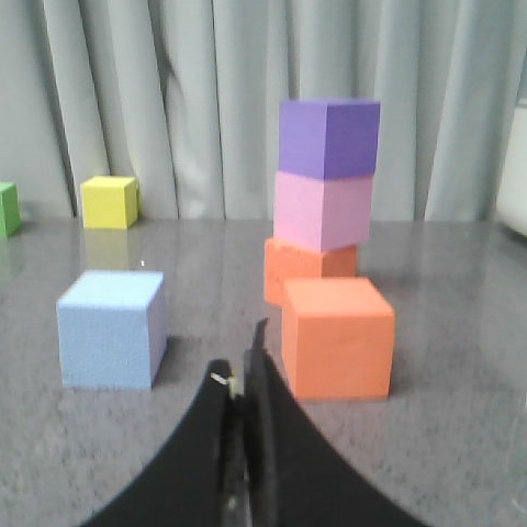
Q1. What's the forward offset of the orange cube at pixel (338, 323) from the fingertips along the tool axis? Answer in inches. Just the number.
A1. 8.0

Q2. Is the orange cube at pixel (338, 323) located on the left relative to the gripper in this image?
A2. no

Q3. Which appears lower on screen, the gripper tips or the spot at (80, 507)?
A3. the spot at (80, 507)

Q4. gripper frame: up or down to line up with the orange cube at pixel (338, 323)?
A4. down

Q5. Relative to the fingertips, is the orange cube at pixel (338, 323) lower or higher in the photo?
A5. higher

